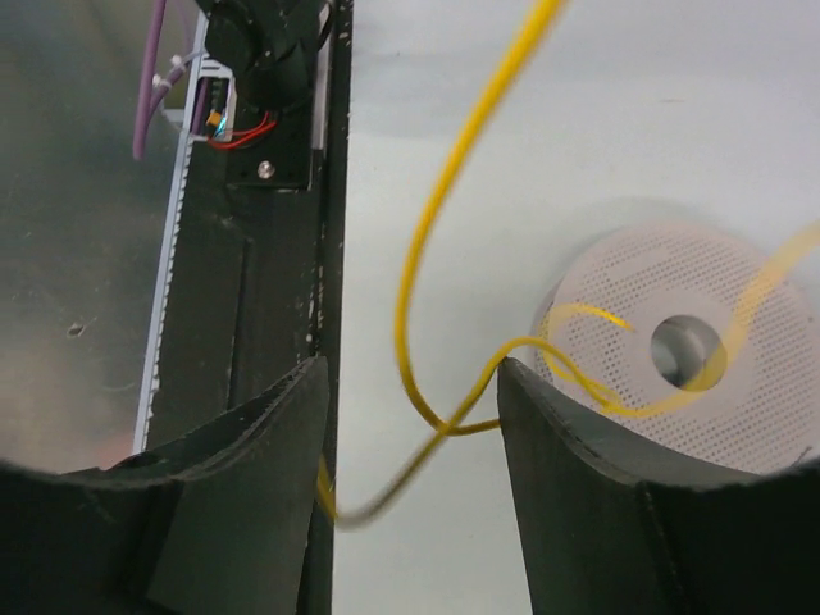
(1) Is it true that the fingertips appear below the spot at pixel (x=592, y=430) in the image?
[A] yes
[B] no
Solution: B
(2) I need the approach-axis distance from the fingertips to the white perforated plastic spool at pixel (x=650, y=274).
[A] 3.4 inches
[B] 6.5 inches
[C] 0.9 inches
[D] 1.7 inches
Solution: B
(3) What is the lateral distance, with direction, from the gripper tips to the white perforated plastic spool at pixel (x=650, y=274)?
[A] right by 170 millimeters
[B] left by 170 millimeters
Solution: A
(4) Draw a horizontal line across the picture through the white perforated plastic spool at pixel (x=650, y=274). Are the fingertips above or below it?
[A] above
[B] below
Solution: B
